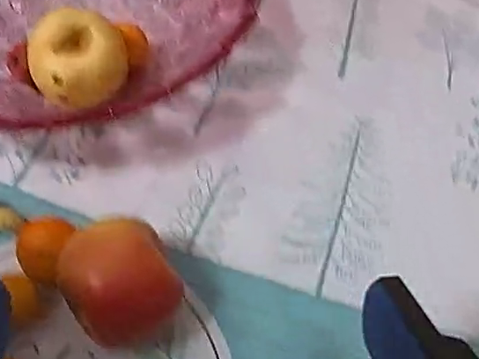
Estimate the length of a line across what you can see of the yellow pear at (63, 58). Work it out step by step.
Real span ≈ 6.7 cm
Opposite edges: (28, 60), (127, 55)
Span in the image = √((127 - 28)² + (60 - 55)²) = 99 px
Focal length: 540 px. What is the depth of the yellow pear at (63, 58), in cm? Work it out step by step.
Depth = focal length · real span / span in the image = 540 · 6.7 / 99 = 36.5 cm
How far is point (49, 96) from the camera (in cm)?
34.8
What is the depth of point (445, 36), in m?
0.437
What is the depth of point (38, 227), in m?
0.288
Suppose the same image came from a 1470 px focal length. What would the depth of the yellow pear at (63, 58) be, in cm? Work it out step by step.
Depth = focal length · real span / span in the image = 1470 · 6.7 / 99 = 99.5 cm
